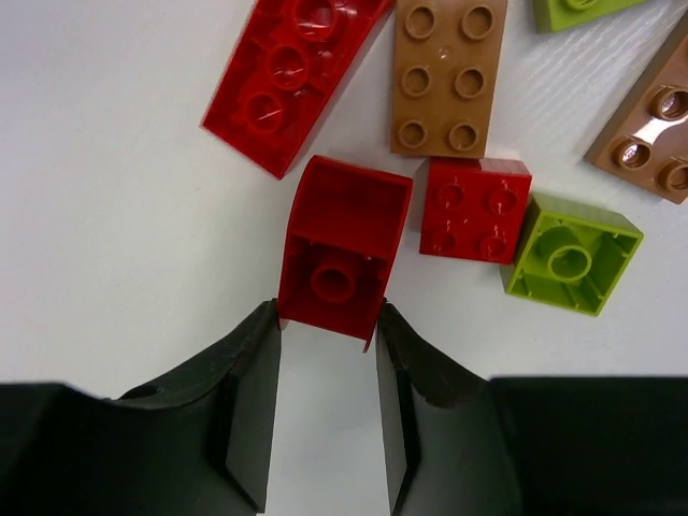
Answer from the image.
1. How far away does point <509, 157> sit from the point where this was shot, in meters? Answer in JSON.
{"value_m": 0.14}
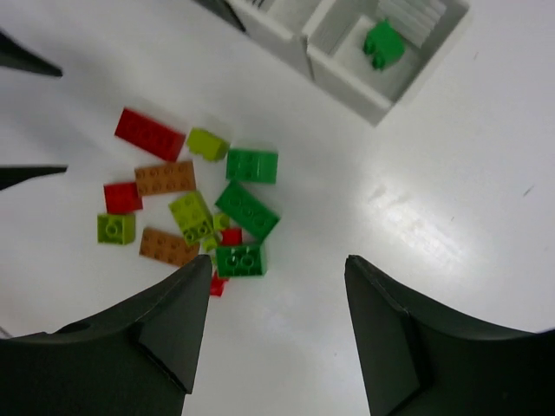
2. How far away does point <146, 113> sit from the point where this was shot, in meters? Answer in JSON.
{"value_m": 0.36}
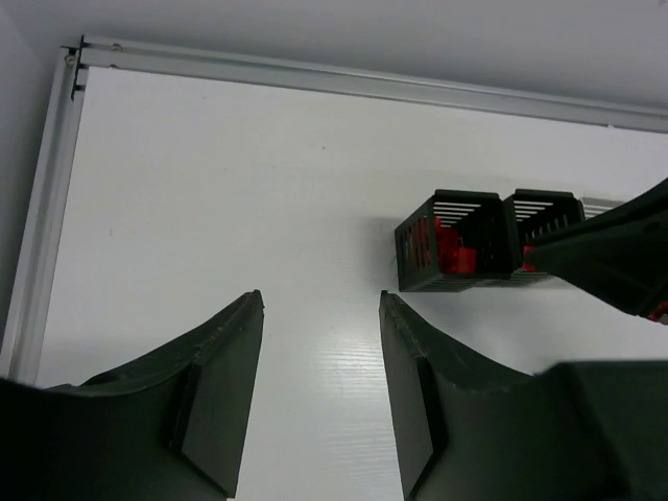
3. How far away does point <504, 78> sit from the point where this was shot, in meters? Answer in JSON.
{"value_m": 0.58}
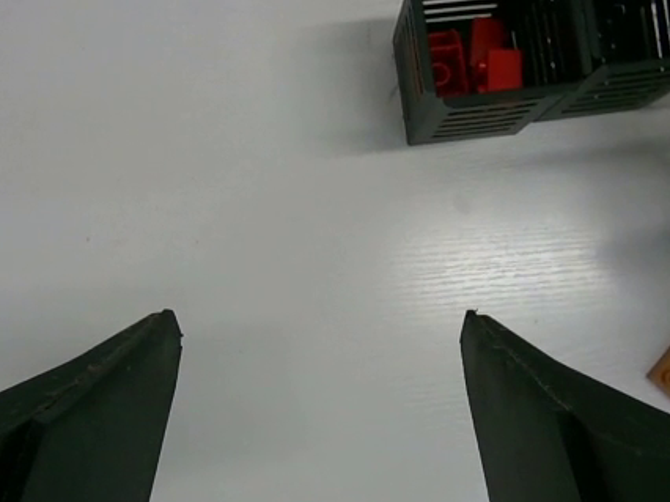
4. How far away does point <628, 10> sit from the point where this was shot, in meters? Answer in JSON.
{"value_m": 0.41}
